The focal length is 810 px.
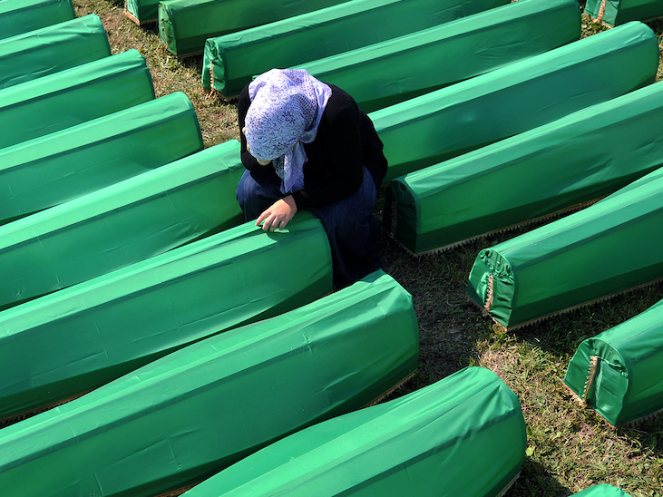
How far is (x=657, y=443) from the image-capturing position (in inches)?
169

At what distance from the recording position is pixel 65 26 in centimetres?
582

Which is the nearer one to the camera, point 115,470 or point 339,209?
point 115,470

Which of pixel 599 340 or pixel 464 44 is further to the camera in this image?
pixel 464 44

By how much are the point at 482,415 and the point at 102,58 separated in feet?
12.3

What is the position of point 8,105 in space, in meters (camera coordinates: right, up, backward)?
(-2.14, 0.95, -5.17)

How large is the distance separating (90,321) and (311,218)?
1310 millimetres

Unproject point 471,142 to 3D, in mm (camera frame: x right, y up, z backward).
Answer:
(876, 673, -5341)

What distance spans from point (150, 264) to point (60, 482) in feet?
4.14

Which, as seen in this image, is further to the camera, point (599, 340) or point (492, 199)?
point (492, 199)

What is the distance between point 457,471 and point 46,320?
2064 mm

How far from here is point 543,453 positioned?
4.26 m

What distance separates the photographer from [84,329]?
3.96m

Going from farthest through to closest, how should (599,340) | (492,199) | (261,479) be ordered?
(492,199), (599,340), (261,479)

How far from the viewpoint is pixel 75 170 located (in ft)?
15.9

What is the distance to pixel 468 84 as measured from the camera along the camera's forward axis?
546cm

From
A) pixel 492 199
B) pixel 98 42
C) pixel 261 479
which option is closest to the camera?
pixel 261 479

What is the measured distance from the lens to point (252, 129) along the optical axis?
388 centimetres

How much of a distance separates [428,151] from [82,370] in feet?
8.37

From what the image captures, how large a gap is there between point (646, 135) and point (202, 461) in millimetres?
3410

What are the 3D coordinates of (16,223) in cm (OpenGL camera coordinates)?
(-178, 14, -443)

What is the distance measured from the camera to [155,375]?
12.2 ft

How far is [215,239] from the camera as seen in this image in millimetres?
4358
